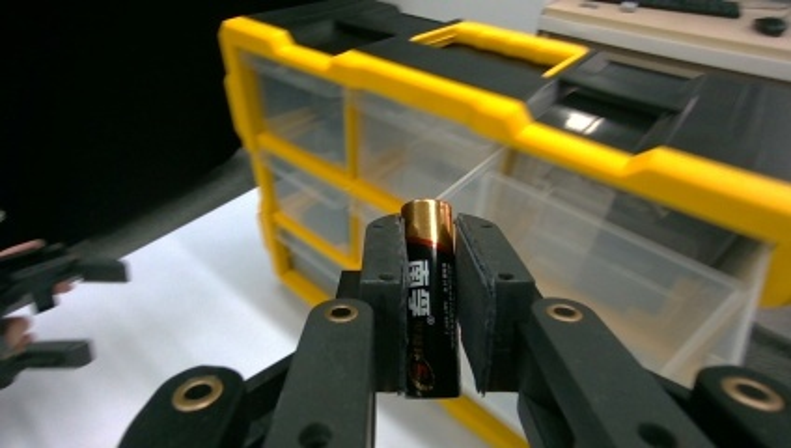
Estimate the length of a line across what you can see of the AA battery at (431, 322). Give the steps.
Actual size ≈ 5.4 cm
Edge pixels: (428, 200), (433, 396)
Size in pixels = √((433 - 428)² + (396 - 200)²) = 196 px
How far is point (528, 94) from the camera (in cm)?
22.2
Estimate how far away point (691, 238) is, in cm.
20.0
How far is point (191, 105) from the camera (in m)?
1.333
